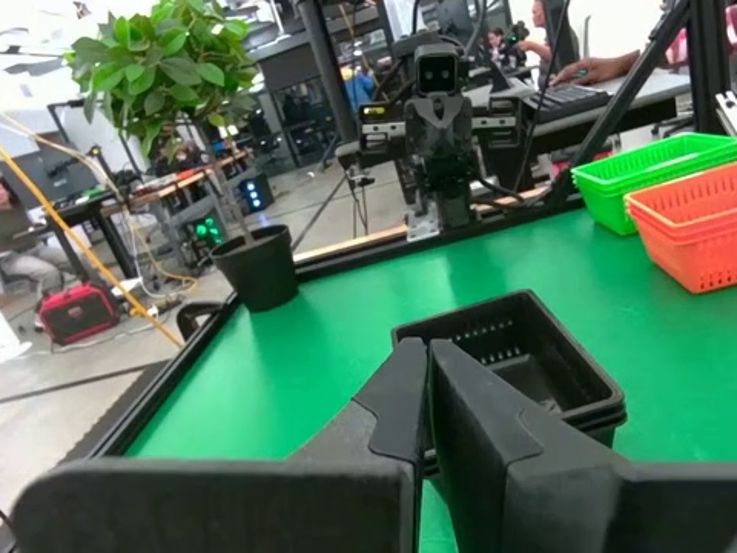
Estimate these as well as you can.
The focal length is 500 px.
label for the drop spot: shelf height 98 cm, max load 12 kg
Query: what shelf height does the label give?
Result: 98 cm
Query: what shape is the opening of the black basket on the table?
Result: it's roughly rectangular with rounded corners.
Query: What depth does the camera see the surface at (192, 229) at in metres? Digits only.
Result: 4.90
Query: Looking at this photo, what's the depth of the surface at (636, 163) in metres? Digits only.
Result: 0.62
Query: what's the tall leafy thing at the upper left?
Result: it's a potted plant with a thin stem.
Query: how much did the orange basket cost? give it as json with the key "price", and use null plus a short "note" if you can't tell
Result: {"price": null, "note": "can't tell the price from a photo"}
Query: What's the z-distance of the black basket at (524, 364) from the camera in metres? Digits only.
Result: 0.39
